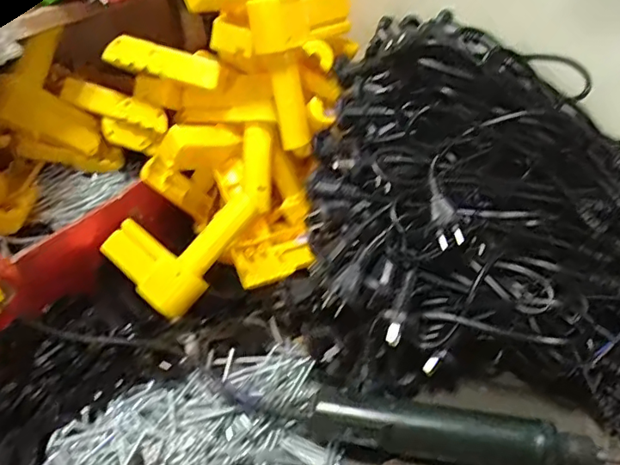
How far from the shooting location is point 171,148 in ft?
1.917

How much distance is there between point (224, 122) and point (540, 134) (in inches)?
12.56

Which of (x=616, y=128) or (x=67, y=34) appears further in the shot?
(x=616, y=128)

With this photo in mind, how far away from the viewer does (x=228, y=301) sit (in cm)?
58.6

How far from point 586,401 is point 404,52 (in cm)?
33.5

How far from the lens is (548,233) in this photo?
476 millimetres

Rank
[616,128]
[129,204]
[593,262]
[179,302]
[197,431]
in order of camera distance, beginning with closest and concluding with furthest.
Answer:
[197,431] < [593,262] < [179,302] < [129,204] < [616,128]

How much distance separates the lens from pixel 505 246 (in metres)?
0.473

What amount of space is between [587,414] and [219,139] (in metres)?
0.435

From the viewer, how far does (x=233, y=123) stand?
0.606 meters

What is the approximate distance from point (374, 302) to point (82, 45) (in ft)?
1.580

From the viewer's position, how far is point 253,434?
454 mm

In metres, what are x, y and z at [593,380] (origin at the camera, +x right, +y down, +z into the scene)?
(0.238, 0.124, 0.470)

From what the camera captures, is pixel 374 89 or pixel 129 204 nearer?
pixel 374 89

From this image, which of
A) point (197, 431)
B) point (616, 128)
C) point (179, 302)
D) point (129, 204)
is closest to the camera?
point (197, 431)

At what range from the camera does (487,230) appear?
0.470 m

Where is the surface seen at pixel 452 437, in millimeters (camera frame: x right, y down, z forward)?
(109, 156, 427)

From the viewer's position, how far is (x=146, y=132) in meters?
0.611

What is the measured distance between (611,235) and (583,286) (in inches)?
2.05

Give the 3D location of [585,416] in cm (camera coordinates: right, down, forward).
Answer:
(23.2, 15.5, 47.4)

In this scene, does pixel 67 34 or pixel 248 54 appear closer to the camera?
pixel 248 54

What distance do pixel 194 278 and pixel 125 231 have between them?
0.312 ft

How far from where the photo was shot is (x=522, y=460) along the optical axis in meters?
0.418
